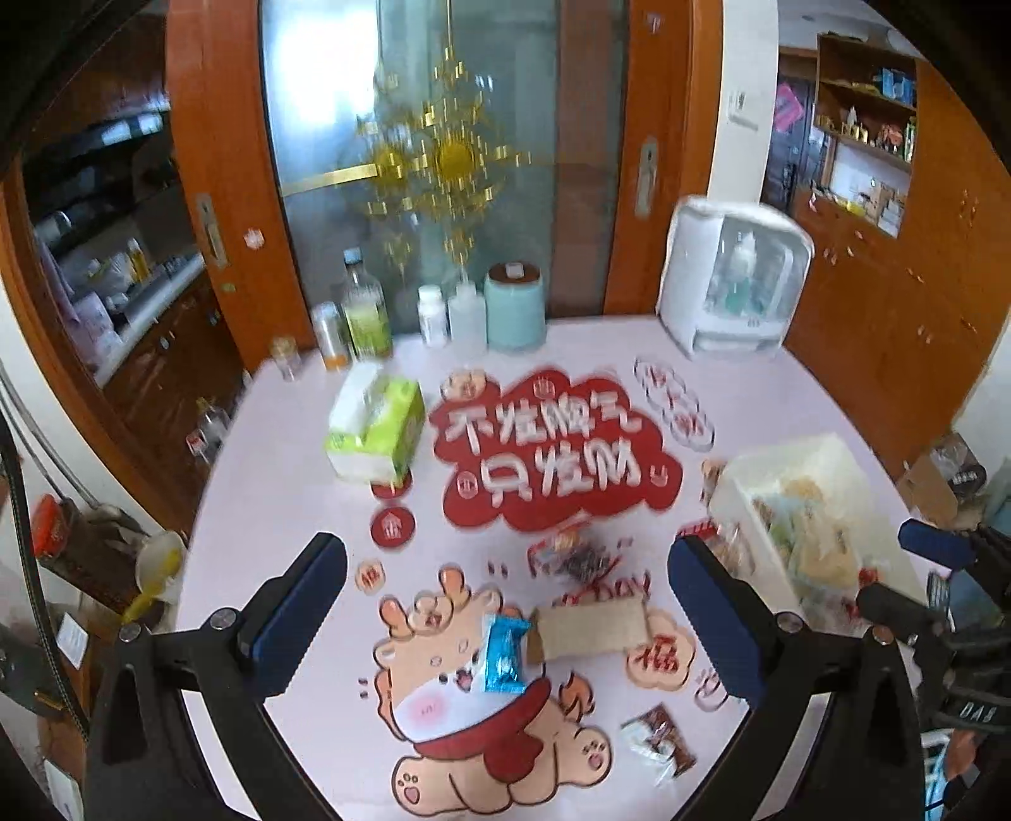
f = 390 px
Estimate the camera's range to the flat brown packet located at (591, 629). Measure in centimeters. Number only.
33.8

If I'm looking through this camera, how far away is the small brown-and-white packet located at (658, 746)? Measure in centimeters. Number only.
25.4

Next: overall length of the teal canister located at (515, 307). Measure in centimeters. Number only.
15.8

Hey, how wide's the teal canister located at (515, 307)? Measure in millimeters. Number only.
99

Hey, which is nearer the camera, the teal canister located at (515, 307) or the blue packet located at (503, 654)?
blue packet

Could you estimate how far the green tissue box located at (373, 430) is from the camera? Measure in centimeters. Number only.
44.7

